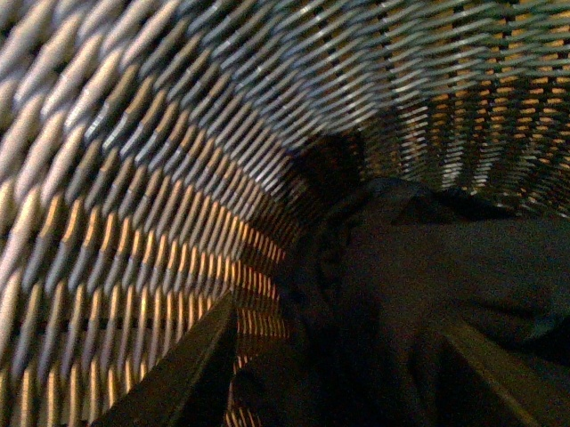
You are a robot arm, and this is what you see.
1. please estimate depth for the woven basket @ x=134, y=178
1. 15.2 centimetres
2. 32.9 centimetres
1.
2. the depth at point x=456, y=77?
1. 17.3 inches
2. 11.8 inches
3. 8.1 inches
3.
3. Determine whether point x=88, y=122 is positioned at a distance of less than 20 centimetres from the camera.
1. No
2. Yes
2.
